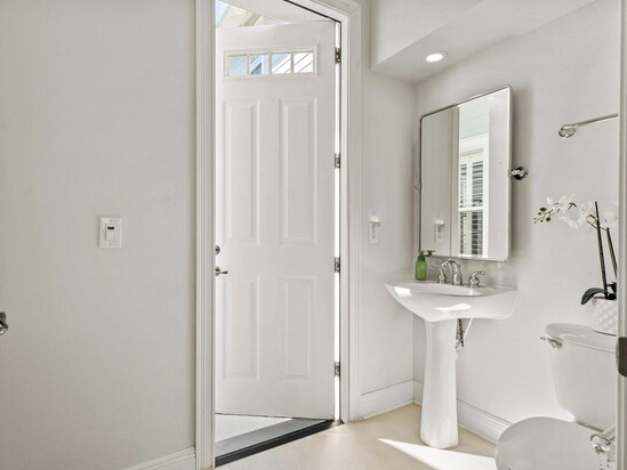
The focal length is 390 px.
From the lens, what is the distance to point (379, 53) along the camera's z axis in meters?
2.20

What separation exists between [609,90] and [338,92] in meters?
1.25

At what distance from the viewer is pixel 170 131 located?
1.62 metres

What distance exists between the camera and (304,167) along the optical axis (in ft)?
7.28

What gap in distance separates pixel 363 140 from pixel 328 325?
1077mm

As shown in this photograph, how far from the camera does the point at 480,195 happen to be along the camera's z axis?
80.6 inches

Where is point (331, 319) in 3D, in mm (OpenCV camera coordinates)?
(103, 487, 2244)

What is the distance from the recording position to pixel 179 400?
166cm

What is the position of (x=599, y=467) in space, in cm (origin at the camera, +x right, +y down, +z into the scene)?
(82, 67, 115)

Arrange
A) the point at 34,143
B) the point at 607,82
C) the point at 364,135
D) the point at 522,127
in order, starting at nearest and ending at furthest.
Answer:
1. the point at 34,143
2. the point at 607,82
3. the point at 522,127
4. the point at 364,135

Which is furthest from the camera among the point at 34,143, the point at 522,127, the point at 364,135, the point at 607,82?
the point at 364,135

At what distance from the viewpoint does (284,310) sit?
2.24 metres

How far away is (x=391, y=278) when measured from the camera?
2.39 meters

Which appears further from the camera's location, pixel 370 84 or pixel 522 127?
pixel 370 84

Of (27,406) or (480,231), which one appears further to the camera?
(480,231)

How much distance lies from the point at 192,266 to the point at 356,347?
108cm

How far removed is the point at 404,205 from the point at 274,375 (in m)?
1.28

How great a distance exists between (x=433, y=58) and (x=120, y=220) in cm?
178

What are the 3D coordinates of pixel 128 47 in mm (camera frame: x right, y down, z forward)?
(-724, -735, 1520)

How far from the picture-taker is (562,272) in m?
1.75

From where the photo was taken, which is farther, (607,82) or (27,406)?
(607,82)

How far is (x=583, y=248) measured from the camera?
167cm

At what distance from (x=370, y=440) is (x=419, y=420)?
1.28 ft
